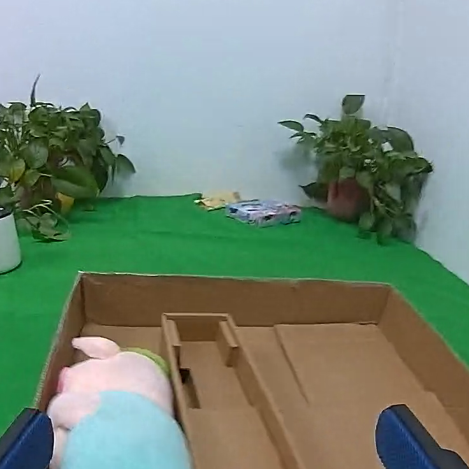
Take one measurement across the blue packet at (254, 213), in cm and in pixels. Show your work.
True span ~ 21.6 cm
Opposite edges: (225, 213), (301, 213)
Span in pixels = 301 - 225 = 76 px
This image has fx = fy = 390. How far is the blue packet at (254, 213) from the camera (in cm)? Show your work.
Distance = focal length * true span / span in pixels = 390 * 21.6 / 76 = 110.8 cm
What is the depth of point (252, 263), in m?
0.792
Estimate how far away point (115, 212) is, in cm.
103.8
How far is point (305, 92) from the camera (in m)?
1.136
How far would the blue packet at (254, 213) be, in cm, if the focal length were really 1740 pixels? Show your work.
Distance = focal length * true span / span in pixels = 1740 * 21.6 / 76 = 494.5 cm
